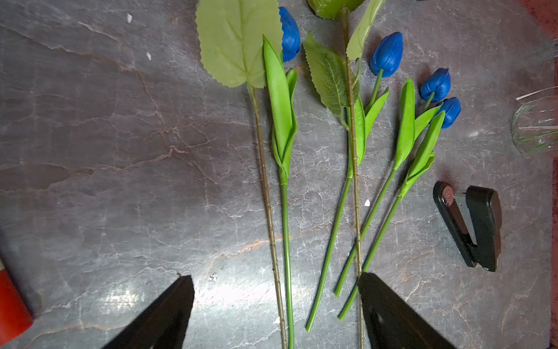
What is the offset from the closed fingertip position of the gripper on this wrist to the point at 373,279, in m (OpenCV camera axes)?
(0.042, -0.007, -0.009)

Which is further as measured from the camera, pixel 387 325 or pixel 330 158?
pixel 330 158

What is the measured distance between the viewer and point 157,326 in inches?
2.69

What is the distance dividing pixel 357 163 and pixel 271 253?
5.24 inches

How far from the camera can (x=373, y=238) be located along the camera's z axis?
247 mm

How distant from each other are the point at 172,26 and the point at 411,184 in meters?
0.313

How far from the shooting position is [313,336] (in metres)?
0.209

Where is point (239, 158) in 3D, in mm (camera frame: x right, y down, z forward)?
(-35, -13, 185)

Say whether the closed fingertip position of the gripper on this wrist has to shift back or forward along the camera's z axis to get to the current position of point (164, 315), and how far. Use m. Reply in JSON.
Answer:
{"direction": "back", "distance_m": 0.023}

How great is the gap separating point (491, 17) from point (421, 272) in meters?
0.487

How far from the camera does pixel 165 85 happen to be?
16.3 cm

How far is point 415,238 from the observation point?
0.278 meters

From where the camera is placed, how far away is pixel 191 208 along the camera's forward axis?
0.167 meters

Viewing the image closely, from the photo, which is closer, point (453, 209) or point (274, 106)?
point (274, 106)

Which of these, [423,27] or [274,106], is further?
[423,27]

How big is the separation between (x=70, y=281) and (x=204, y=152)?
12.4 centimetres

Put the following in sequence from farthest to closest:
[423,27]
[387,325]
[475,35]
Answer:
[475,35] → [423,27] → [387,325]

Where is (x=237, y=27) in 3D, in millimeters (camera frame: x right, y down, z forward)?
(-30, -103, 148)

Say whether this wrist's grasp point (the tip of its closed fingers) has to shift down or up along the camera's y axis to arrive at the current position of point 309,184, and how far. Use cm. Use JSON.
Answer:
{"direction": "up", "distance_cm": 3.9}

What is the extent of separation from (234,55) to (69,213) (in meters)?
0.161

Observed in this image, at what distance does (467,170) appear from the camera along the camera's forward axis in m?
0.337

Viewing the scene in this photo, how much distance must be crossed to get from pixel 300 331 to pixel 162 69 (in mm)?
267

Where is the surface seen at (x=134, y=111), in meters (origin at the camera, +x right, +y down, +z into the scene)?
(-0.112, -0.046, 0.154)

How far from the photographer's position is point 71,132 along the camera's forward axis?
0.139m

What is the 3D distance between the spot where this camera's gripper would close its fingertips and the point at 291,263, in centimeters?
11.5

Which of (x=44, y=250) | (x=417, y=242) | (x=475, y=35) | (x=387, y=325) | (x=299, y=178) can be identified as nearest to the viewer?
(x=387, y=325)

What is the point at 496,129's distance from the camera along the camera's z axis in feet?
1.251
